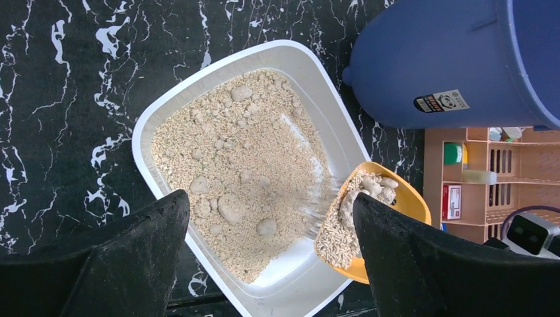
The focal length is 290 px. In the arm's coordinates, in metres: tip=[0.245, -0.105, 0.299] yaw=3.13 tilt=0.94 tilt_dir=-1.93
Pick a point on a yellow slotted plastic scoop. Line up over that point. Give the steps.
Yellow slotted plastic scoop: pixel (411, 205)
Where the gripper would land: (193, 171)
Error right in the picture: about 0.175 m
Error up in the picture: about -0.027 m
Picture right, in the arm's axes = (cos(yaw), sin(yaw)) = (cos(3.13), sin(3.13)) = (-1.000, 0.012)
Picture up, in the arm's axes = (-sin(yaw), cos(yaw)) = (-0.012, -1.000)
Move = error right * picture right + error up * picture up = 0.175 * (-1.000, 0.012) + (-0.027) * (-0.012, -1.000) = (-0.175, 0.029) m
Target = tip + move = (0.245, -0.105) + (-0.175, 0.029) = (0.070, -0.076) m
Length of the move = sqrt((-0.175)^2 + 0.029^2) = 0.177 m
Lined up before moving (within 0.02 m)? 0.177 >= 0.02, so no
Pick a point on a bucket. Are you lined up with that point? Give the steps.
Bucket: pixel (454, 67)
Where the gripper would land: (193, 171)
Error right in the picture: about 0.251 m
Error up in the picture: about 0.118 m
Picture right, in the arm's axes = (cos(yaw), sin(yaw)) = (cos(3.13), sin(3.13)) = (-1.000, 0.012)
Picture up, in the arm's axes = (-sin(yaw), cos(yaw)) = (-0.012, -1.000)
Move = error right * picture right + error up * picture up = 0.251 * (-1.000, 0.012) + 0.118 * (-0.012, -1.000) = (-0.252, -0.115) m
Target = tip + move = (0.245, -0.105) + (-0.252, -0.115) = (-0.007, -0.220) m
Length of the move = sqrt((-0.252)^2 + (-0.115)^2) = 0.277 m
Lined up (within 0.02 m)? 0.277 >= 0.02, so no
